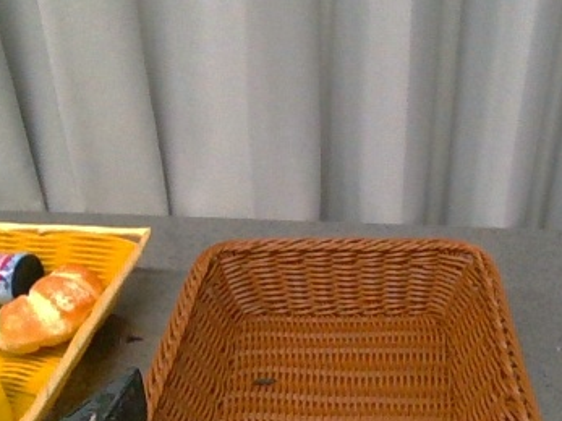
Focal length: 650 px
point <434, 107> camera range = 26.7 inches.
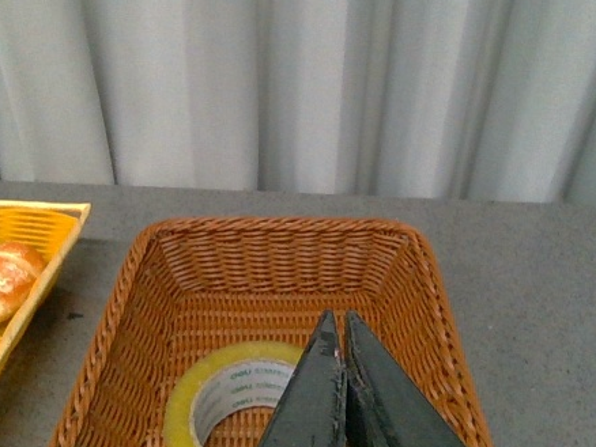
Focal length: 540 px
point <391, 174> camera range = 25.9 inches.
